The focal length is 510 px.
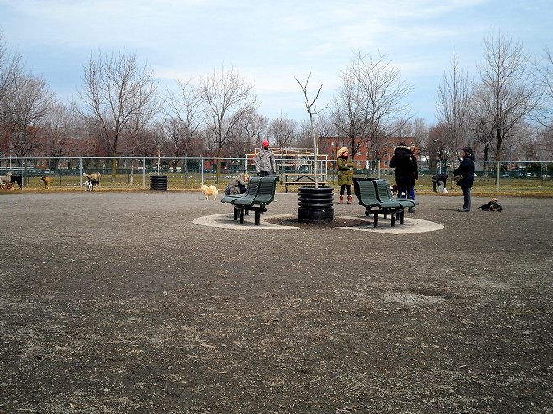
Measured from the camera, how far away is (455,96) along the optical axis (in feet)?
120

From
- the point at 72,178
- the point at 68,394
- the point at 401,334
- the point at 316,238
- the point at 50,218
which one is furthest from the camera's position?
the point at 72,178

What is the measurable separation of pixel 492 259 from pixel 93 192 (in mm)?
22703

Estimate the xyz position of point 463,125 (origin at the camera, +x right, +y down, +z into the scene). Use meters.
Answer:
(14.63, -6.40, 40.25)

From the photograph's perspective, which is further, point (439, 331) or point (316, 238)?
point (316, 238)

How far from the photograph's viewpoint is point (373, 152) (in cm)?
3566

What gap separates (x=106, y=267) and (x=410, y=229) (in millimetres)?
6858

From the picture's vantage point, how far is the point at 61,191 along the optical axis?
26.9 meters

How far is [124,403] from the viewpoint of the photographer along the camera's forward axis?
3.03 meters

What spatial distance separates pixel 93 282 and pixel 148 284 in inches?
26.5

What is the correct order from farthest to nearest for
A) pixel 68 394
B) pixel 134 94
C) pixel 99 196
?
pixel 134 94, pixel 99 196, pixel 68 394

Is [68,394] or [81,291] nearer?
[68,394]

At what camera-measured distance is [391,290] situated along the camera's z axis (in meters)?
5.86

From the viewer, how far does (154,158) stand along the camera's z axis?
3011cm

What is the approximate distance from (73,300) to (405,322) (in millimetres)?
3348

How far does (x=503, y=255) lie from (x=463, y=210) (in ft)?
26.6

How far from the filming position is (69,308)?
504 cm

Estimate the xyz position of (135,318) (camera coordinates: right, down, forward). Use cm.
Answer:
(-129, 102, 473)

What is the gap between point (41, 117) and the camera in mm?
46315

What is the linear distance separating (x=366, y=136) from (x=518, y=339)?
2843cm

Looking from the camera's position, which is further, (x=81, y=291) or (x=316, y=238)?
(x=316, y=238)

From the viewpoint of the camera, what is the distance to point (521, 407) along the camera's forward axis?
118 inches

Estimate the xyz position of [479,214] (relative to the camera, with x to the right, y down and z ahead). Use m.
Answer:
(5.99, 0.23, 15.13)
